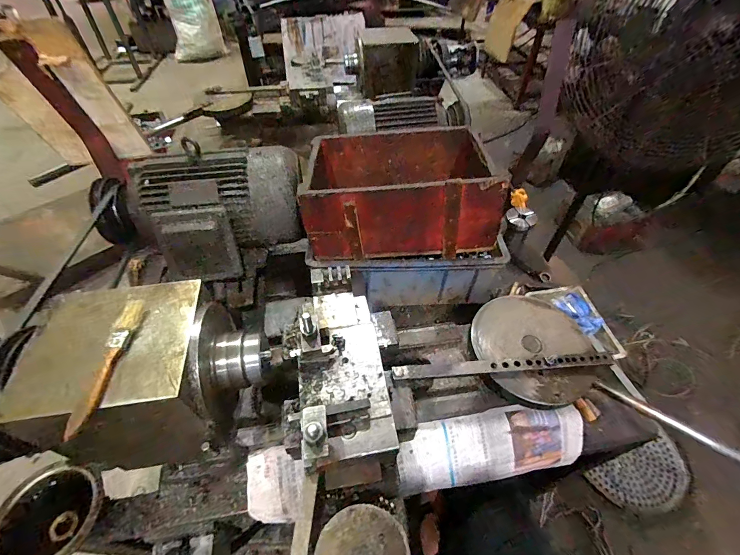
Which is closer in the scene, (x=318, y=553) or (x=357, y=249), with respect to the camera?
(x=318, y=553)

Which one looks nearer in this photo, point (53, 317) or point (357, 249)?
point (53, 317)

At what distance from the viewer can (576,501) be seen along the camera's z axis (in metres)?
1.142

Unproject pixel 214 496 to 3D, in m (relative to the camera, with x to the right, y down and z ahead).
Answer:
(-0.247, 0.348, 0.555)

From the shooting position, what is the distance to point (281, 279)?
98.3cm

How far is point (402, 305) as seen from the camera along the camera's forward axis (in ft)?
2.514

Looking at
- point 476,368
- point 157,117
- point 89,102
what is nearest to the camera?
point 476,368

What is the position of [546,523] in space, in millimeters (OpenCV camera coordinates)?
(557, 773, 1101)

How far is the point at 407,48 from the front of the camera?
113.9 cm

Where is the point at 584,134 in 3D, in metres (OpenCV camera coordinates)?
(1.316, -0.879, 2.145)

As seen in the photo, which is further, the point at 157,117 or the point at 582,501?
the point at 157,117

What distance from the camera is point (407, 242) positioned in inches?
26.13

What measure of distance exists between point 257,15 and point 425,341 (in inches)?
103.45

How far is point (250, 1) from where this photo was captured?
225.0cm

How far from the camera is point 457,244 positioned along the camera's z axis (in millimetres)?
658

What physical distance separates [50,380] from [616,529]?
59.91 inches

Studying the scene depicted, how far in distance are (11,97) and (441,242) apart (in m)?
0.861

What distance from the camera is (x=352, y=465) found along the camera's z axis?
431 mm

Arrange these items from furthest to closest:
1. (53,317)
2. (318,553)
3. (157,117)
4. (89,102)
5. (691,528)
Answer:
(157,117)
(691,528)
(89,102)
(53,317)
(318,553)

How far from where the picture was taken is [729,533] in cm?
109.5

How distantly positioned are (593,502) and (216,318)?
51.91 inches

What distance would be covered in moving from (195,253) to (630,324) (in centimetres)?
179.0

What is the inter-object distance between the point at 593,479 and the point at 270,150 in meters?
1.435
